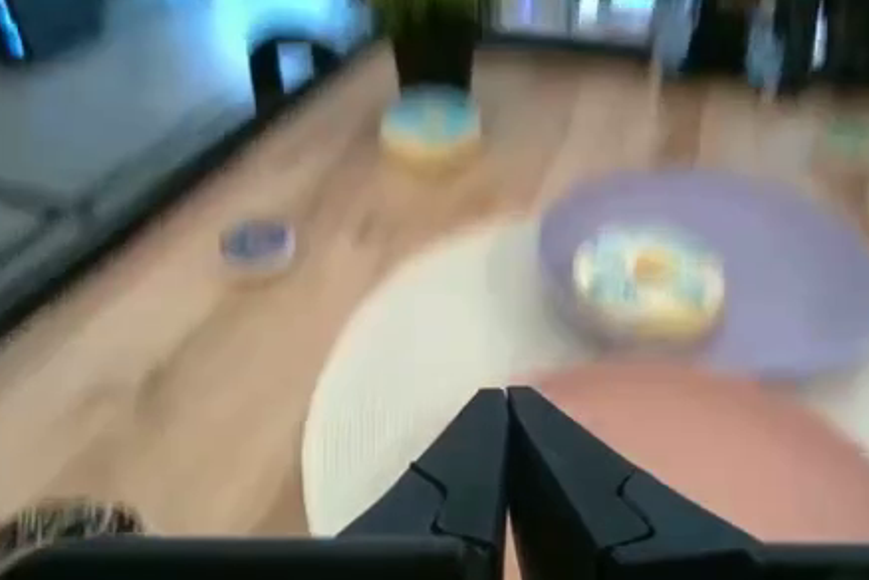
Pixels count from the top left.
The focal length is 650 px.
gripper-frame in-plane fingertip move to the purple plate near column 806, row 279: Right by 20.3cm, then down by 5.9cm.
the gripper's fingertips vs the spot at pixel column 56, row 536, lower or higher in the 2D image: Higher.
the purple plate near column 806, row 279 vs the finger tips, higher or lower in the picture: Higher.
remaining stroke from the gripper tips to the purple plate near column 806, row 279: 27.2cm.
